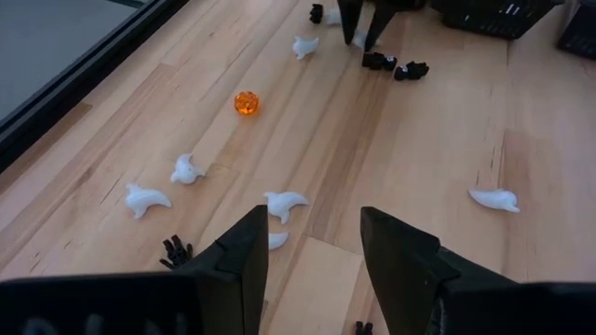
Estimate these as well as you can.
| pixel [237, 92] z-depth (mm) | 296 |
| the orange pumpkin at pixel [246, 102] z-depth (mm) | 278 |
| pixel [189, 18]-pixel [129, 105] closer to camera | pixel [129, 105] |
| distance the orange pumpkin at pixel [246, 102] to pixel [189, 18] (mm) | 172 |
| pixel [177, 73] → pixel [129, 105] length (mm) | 57 |
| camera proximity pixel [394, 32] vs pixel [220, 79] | pixel [220, 79] |
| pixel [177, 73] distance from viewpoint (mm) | 310 |
